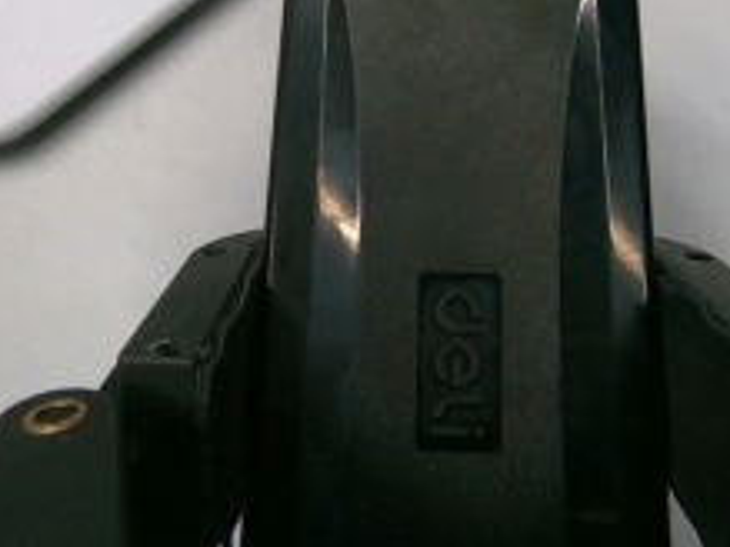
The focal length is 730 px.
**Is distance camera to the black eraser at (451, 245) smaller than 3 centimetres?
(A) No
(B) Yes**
(A)

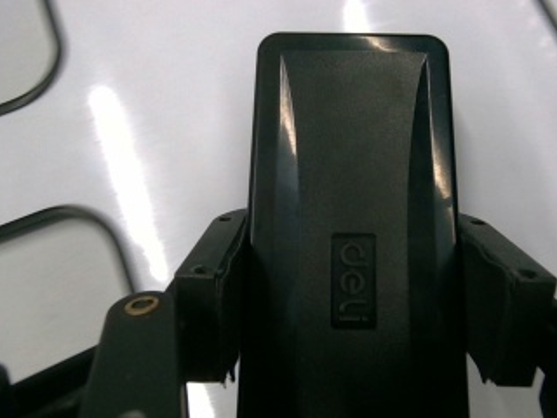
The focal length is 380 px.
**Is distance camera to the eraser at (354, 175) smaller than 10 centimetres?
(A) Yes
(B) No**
(A)

